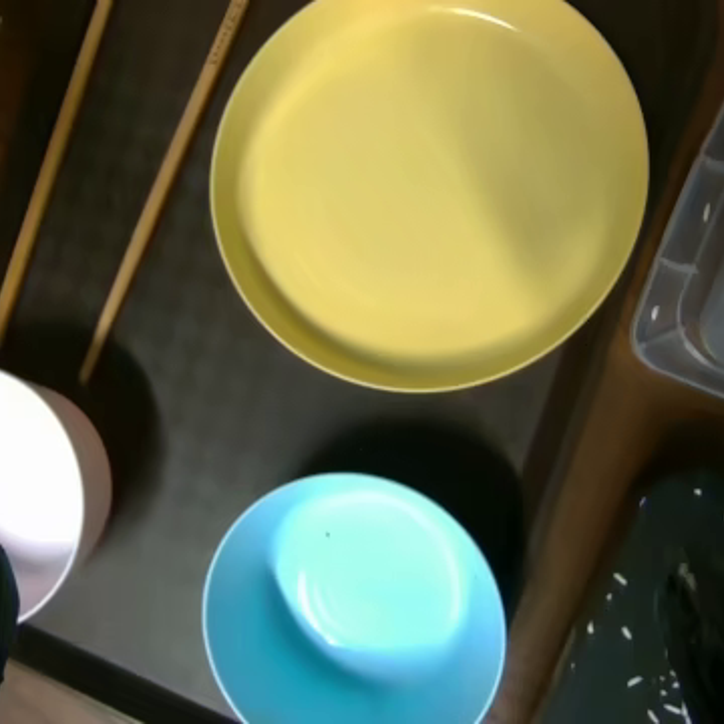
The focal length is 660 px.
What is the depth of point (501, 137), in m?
0.291
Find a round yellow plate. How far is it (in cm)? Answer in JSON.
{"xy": [431, 179], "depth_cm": 29.7}
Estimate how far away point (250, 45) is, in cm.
31.6
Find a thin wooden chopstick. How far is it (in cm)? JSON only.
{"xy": [194, 111], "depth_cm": 32.0}
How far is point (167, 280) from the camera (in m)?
0.322
